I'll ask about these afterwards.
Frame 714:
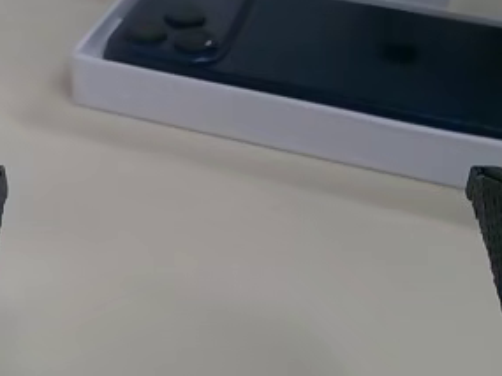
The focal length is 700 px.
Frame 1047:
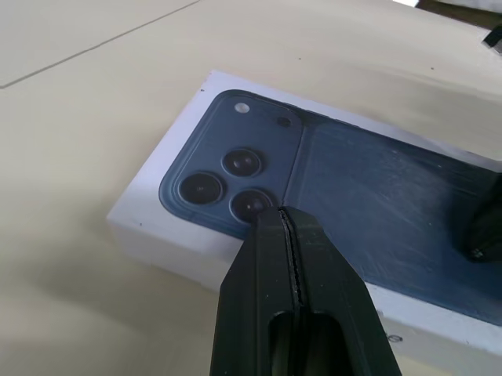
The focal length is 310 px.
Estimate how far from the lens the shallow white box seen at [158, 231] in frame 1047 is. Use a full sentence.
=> The shallow white box seen at [158, 231] in frame 1047 has a depth from the camera of 9.7 cm.
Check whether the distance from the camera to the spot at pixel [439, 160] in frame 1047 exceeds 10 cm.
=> yes
